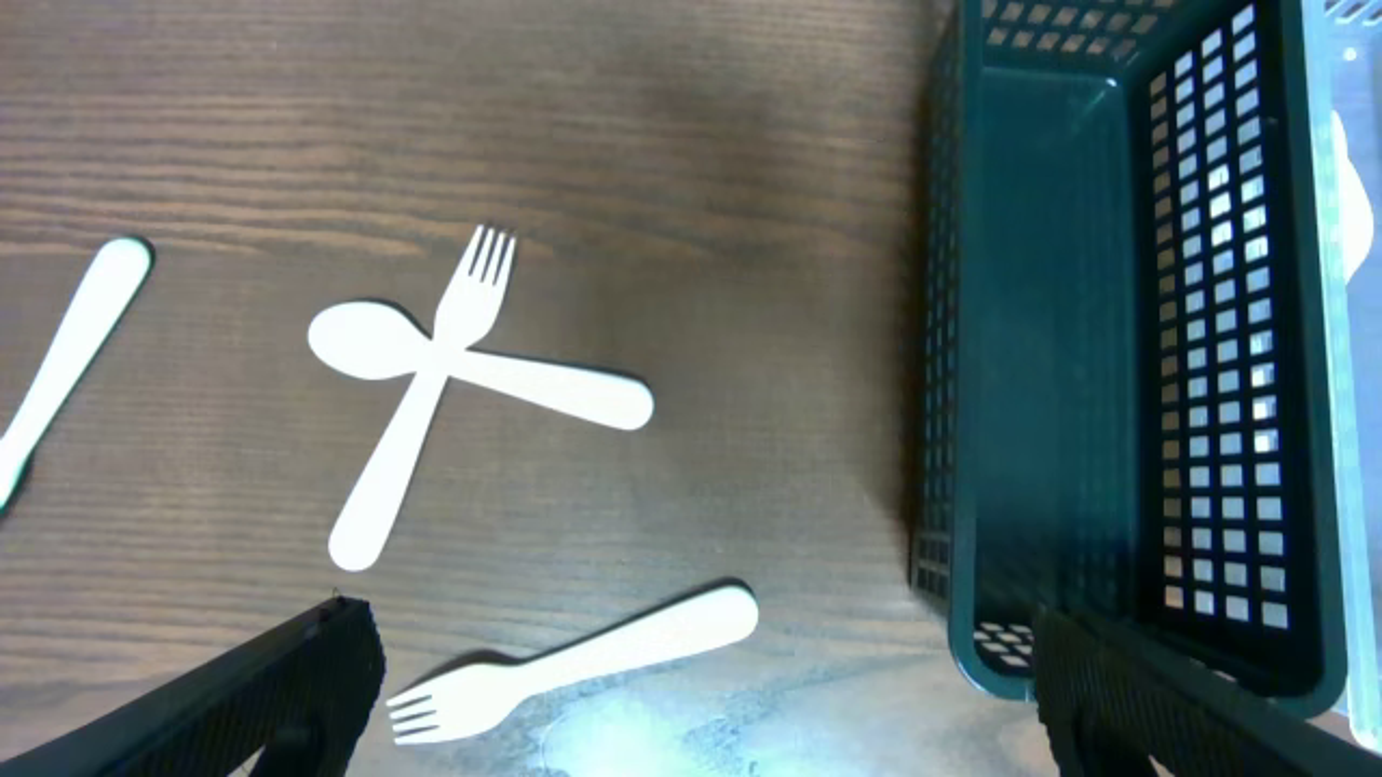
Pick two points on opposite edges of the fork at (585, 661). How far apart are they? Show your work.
Physical size: about 16.0 cm
Edge pixels: (394, 725), (757, 605)
Apparent size = sqrt((757 - 394)^2 + (725 - 605)^2) = 382 px
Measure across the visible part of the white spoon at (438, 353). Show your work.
Physical size: about 15.9 cm
Edge pixels: (309, 329), (651, 395)
Apparent size = sqrt((651 - 309)^2 + (395 - 329)^2) = 348 px
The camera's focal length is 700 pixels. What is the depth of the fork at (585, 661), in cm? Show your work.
Distance = focal length * physical size / apparent size = 700 * 16.0 / 382 = 29.3 cm
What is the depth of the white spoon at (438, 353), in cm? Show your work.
Distance = focal length * physical size / apparent size = 700 * 15.9 / 348 = 32.0 cm
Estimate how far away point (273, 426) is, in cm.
31.2
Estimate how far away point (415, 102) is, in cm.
34.1
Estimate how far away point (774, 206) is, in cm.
33.6
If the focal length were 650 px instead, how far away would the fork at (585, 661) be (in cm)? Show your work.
Distance = focal length * physical size / apparent size = 650 * 16.0 / 382 = 27.2 cm
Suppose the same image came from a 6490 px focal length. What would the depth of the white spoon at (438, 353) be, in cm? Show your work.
Distance = focal length * physical size / apparent size = 6490 * 15.9 / 348 = 296.5 cm
